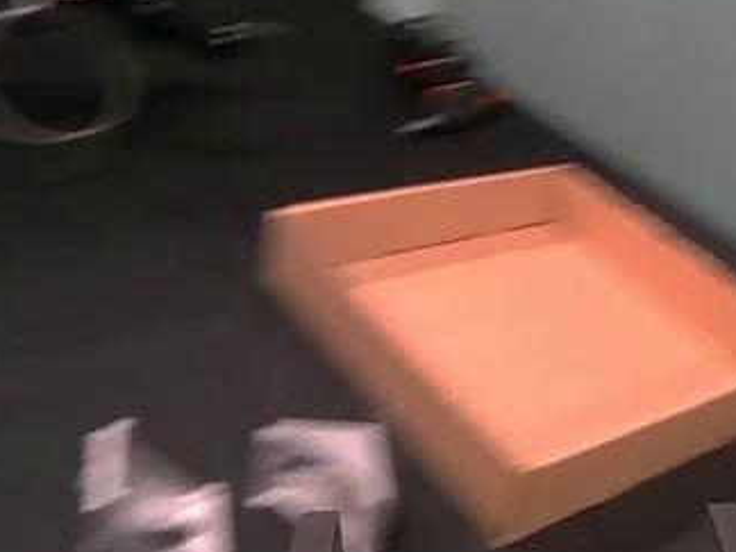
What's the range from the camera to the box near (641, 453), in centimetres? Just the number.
36
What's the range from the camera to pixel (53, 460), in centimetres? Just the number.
35
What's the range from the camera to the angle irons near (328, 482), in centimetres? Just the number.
34
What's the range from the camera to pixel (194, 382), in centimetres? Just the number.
40
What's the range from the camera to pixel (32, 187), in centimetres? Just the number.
51
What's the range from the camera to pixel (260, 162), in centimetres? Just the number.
58
